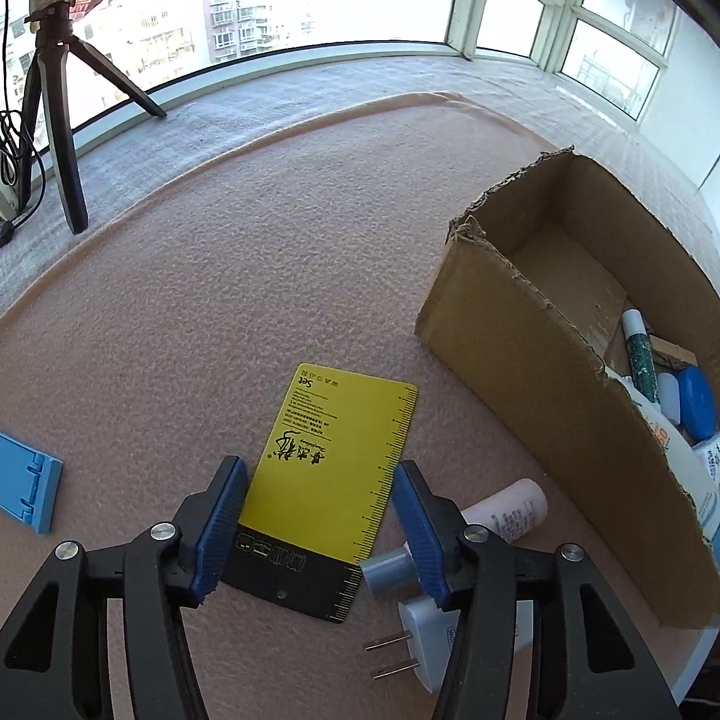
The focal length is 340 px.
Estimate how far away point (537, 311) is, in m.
0.081
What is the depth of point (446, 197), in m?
0.194
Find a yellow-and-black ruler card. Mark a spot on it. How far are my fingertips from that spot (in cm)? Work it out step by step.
Where the fingertips would meet: pixel (319, 464), depth ≈ 13.1 cm
Yellow-and-black ruler card: pixel (322, 482), depth ≈ 12.2 cm
Ahead = object depth - fingertip depth = 12.2 - 13.1 = -0.9 cm
Right of the fingertips ≈ 0.1 cm
Down from the fingertips ≈ 0.5 cm
Total distance = sqrt(ahead^2 + right^2 + down^2) = sqrt((-0.9)^2 + 0.1^2 + 0.5^2) = 1.0 cm
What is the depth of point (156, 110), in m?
0.249
